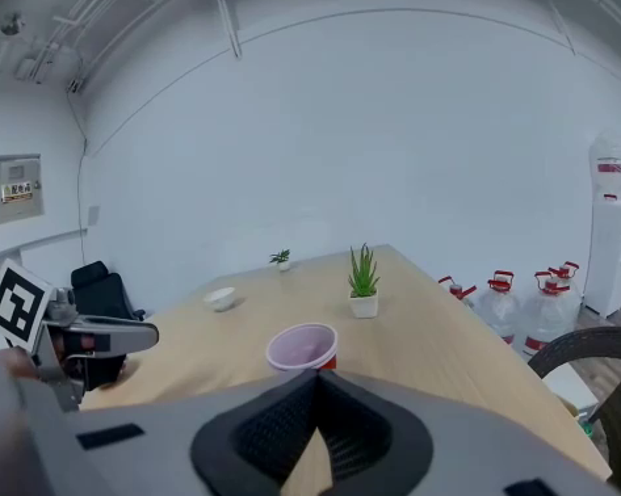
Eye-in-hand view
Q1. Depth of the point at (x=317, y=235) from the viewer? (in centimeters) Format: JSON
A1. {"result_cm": 104.8}

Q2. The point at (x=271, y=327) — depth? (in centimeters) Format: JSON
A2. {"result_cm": 39.6}

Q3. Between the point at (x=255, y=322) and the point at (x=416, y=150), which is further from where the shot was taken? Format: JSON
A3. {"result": "point at (x=416, y=150)"}

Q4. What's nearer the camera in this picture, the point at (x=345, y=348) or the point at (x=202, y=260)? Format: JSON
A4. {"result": "point at (x=345, y=348)"}

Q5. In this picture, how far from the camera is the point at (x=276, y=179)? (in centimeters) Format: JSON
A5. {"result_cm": 103.9}

